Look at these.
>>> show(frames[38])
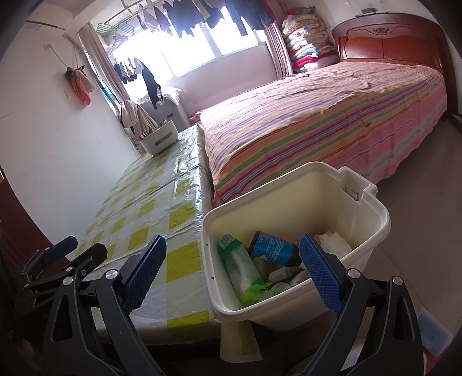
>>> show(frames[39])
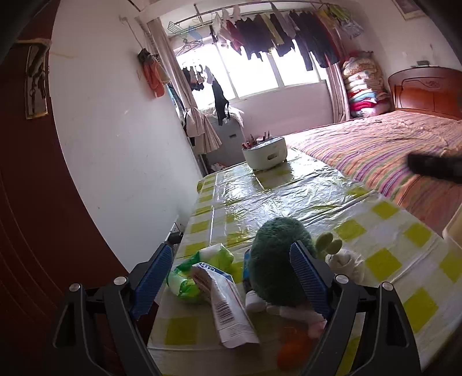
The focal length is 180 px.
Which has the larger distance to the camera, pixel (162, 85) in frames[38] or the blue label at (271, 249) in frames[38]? pixel (162, 85) in frames[38]
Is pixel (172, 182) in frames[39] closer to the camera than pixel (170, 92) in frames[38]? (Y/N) Y
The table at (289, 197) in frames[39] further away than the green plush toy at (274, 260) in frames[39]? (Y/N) Y
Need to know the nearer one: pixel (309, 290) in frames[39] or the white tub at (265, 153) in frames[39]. pixel (309, 290) in frames[39]
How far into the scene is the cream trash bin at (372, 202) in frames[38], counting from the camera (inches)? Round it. approximately 6in
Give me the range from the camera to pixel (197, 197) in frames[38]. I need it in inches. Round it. approximately 14in
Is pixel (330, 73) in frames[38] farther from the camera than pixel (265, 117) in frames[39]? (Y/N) N
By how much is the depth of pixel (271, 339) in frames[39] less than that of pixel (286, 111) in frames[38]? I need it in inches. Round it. 14in
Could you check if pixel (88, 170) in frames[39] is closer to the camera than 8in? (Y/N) N
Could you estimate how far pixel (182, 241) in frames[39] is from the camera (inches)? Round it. approximately 19in
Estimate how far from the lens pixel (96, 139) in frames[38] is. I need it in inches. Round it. approximately 42in
